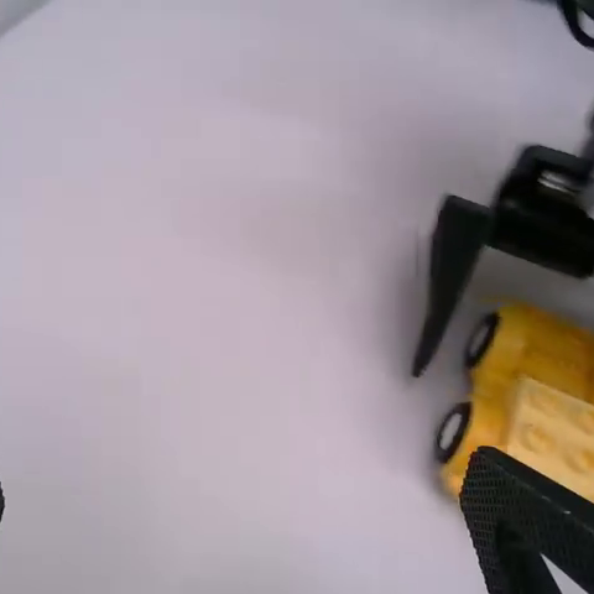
The axial distance from the jaws to the car is seven centimetres.
Compared with the jaws, the car is off to the right.
